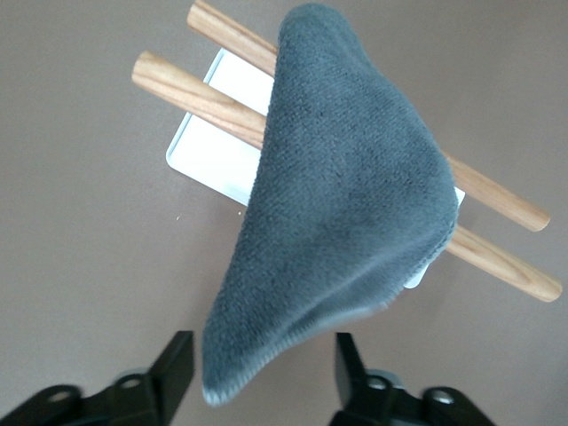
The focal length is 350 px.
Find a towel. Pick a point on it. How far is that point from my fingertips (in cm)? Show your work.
Where the fingertips would meet: at (265, 346), depth: about 16.4 cm
Towel: at (351, 210), depth: about 13.3 cm
Forward = object depth - fingertip depth = 13.3 - 16.4 = -3.1 cm
Right of the fingertips: about 3.5 cm
Down from the fingertips: about -6.5 cm
Distance = sqrt(forward^2 + right^2 + down^2) = sqrt((-3.1)^2 + 3.5^2 + (-6.5)^2) = 8.0 cm
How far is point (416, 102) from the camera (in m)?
0.294
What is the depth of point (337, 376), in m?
0.148
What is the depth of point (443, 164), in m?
0.143
